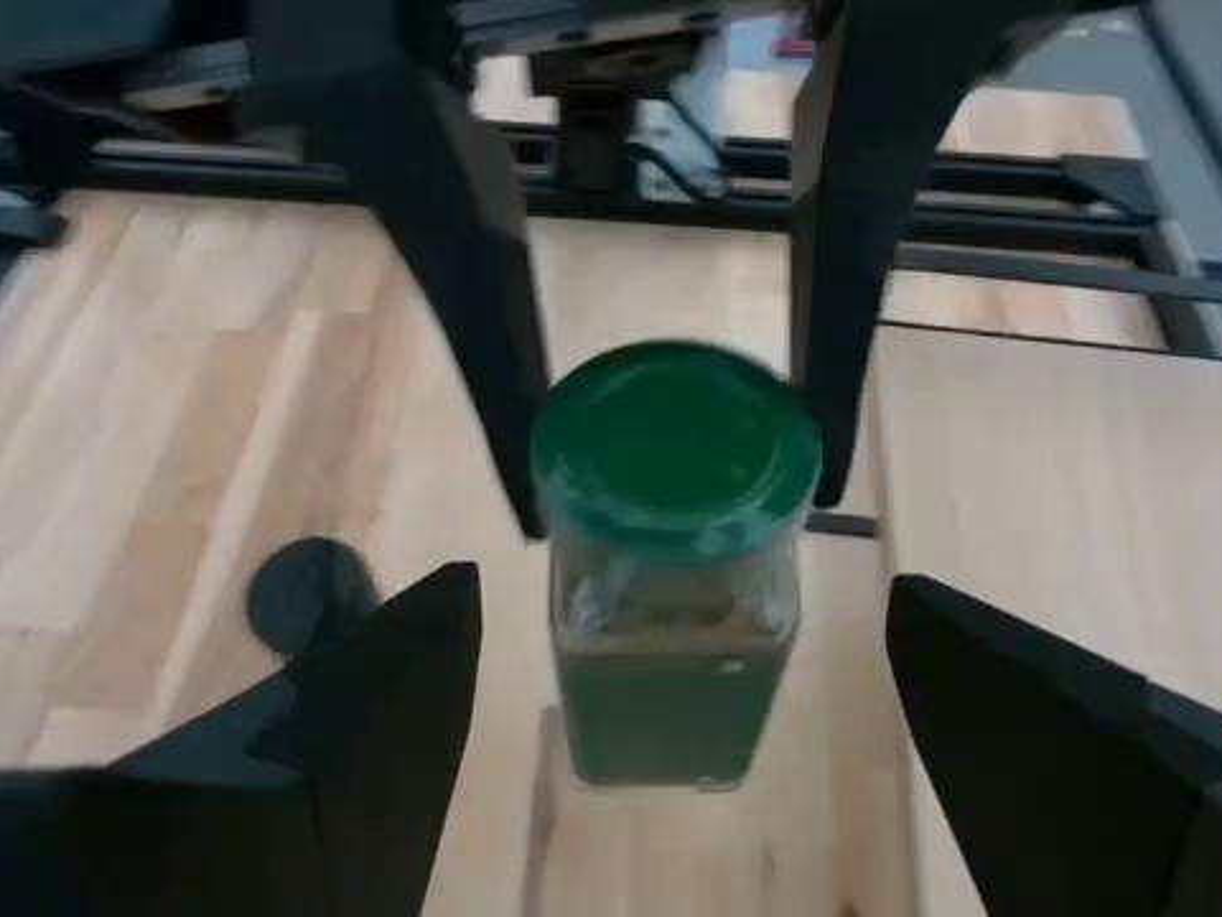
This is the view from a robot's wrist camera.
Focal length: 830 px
Query: Set the gripper width for the green-lidded jar: how wide is it (inches)?
Result: 1.5 inches.
Query: between the green-lidded jar and the plank at x=1164, y=500 which is further from camera
Result: The plank.
